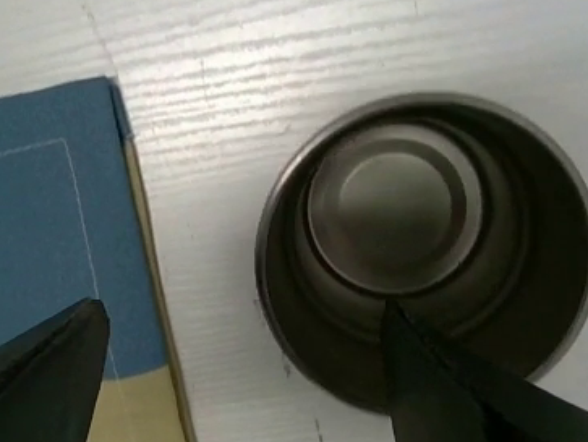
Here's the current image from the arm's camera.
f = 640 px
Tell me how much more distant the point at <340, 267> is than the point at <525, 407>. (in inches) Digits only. 5.7
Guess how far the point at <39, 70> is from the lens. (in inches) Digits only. 8.9
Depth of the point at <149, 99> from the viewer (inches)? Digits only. 8.9
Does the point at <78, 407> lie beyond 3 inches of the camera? yes
